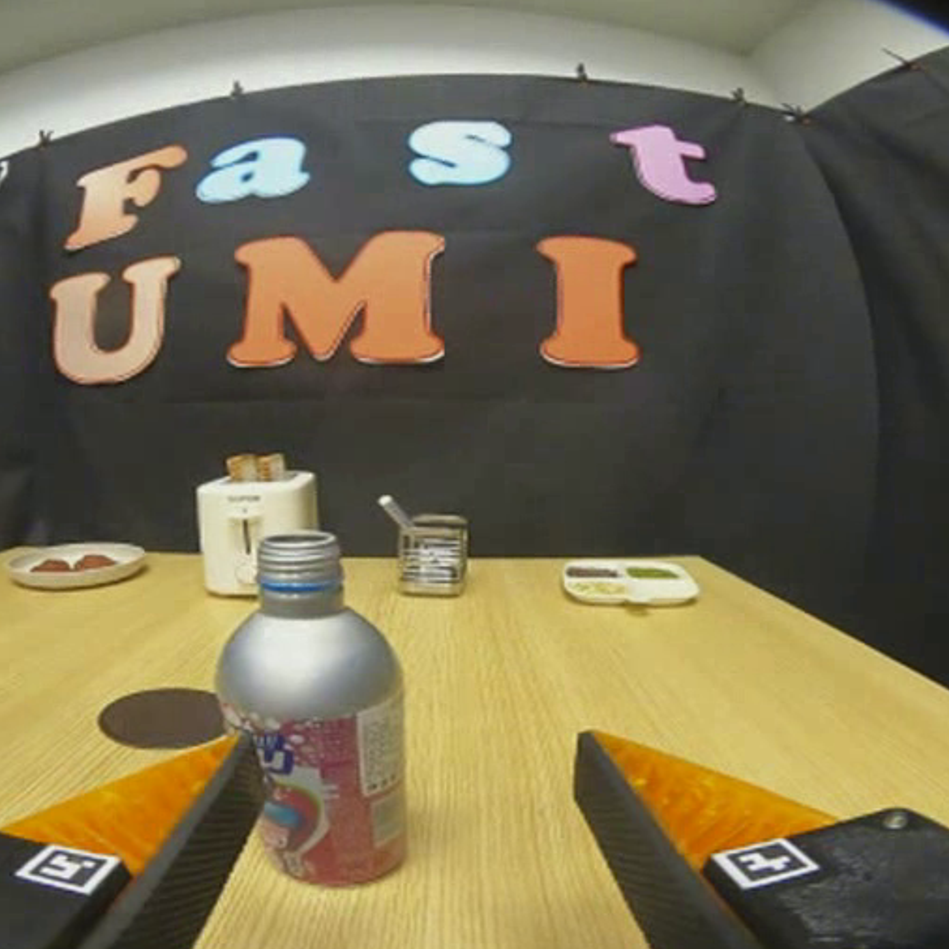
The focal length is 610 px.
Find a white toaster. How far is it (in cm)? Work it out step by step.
Location: (256, 511)
Edge pixels: (201, 541), (317, 528)
Apparent size = √((317 − 201)² + (541 − 528)²) = 117 px
True size ≈ 14.8 cm
Distance from the camera = focal length × true size / apparent size = 610 × 14.8 / 117 = 77.2 cm
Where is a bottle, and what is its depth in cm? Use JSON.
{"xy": [280, 711], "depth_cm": 19.3}
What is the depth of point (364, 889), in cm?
21.3
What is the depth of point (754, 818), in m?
0.087
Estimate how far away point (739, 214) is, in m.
0.808
